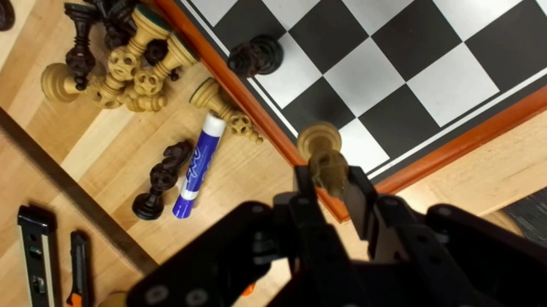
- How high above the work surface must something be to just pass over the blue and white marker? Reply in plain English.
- It reaches 1.6 centimetres.
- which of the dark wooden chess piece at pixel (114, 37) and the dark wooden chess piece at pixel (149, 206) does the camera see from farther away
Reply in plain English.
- Farther: the dark wooden chess piece at pixel (149, 206)
